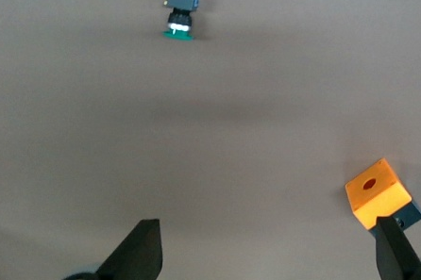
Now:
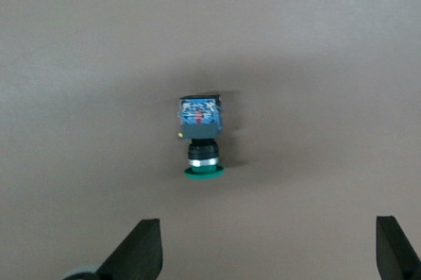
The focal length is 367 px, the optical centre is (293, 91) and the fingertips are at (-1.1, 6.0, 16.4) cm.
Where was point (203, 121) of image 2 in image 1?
out of view
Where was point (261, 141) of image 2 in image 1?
[225, 24]
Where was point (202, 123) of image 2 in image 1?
out of view
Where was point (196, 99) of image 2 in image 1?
out of view
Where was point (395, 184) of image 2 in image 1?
[317, 79]
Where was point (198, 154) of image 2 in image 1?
[176, 20]
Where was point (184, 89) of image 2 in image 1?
out of view
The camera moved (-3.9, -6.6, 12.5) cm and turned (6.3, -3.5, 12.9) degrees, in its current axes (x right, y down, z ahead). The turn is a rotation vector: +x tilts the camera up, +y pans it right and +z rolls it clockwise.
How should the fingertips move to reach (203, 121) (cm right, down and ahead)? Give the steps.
Match in image 1: out of view, so can't triangulate
Depth ≈ 34.4 cm
Right of the camera = (x − centre x) × depth / focal length = (203 − 293) × 34.4 / 367 = -8.4 cm
Down from the camera = (y − centre y) × depth / focal length = (121 − 91) × 34.4 / 367 = 2.8 cm
Offset = (right, down, depth) − fingertips = (-8.4, 2.8, 34.4) − (-1.1, 6.0, 16.4) = (-7.3, -3.2, 18.0) cm
Is that point where the fingertips would close? no
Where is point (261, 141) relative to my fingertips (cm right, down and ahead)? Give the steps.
Match in image 1: (225, 24)
Lens distortion: small
Without the rotation = (225, 24) rotated by (-6.3, 3.5, -12.9) degrees = (240, 79)
Disparity in y = 79 − 141 = -62 px
Pixels from centre = 79 − 91 = -12 px
Depth = (focal length × move down − pixels from centre × move ahead) / disparity = (367 × (-6.6) − (-12) × 12.5) / (-62) = (-2422.2 − (-150)) / (-62) = -2272.2 / (-62) = 36.6 cm
Right of the camera = (x − centre x) × depth / focal length = (261 − 293) × 36.6 / 367 = -3.2 cm
Down from the camera = (y − centre y) × depth / focal length = (141 − 91) × 36.6 / 367 = 5.0 cm
Offset = (right, down, depth) − fingertips = (-3.2, 5.0, 36.6) − (-1.1, 6.0, 16.4) = (-2.1, -1.0, 20.2) cm
Is that point where the fingertips would close? no
